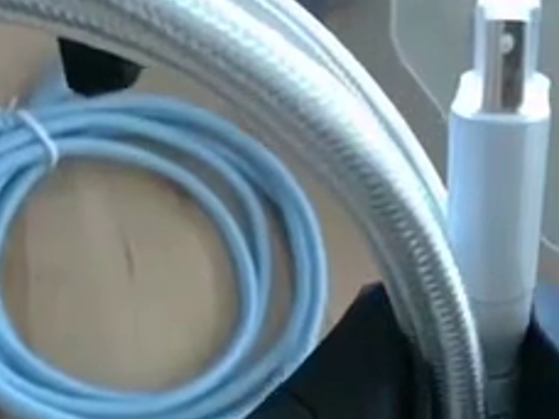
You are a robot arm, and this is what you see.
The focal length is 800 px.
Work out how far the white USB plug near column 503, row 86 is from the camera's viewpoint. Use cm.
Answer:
8.1 centimeters
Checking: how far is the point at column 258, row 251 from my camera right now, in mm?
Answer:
329 millimeters
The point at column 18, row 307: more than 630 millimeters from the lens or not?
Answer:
nope
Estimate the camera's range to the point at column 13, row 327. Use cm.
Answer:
28.7 centimeters
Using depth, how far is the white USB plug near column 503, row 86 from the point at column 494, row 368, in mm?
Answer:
34 millimeters
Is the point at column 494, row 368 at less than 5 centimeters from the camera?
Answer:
nope
